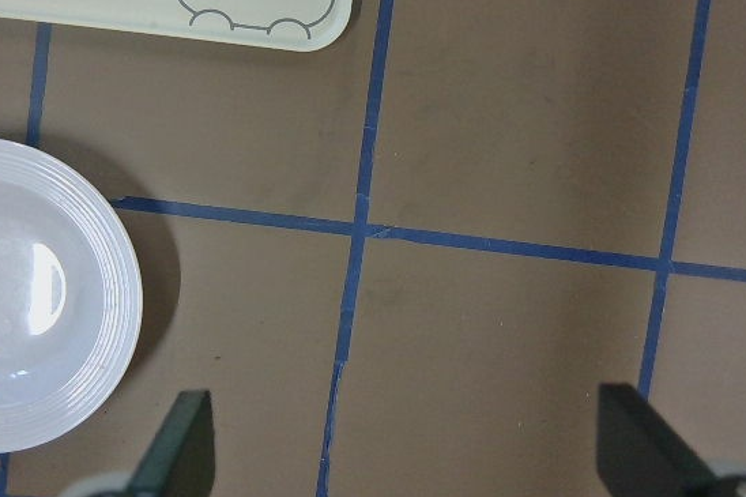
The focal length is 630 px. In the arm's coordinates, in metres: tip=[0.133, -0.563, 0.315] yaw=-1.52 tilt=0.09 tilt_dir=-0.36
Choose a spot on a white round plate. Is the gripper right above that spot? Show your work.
White round plate: at (29, 292)
Spot straight below the gripper: (357, 245)
Error right in the picture ≈ -0.245 m
Error up in the picture ≈ -0.028 m
Picture right, in the arm's axes = (cos(yaw), sin(yaw)) = (cos(-1.52), sin(-1.52)) = (0.051, -0.999)
Picture up, in the arm's axes = (-sin(yaw), cos(yaw)) = (0.999, 0.051)
Move = error right × picture right + error up × picture up = -0.245 × (0.051, -0.999) + (-0.028) × (0.999, 0.051) = (-0.040, 0.243) m
Goal = tip + move = (0.133, -0.563) + (-0.040, 0.243) = (0.093, -0.320) m
Distance to move = √((-0.040)² + 0.243²) = 0.246 m
Lined up (within 0.02 m)? 0.246 ≥ 0.02, so no
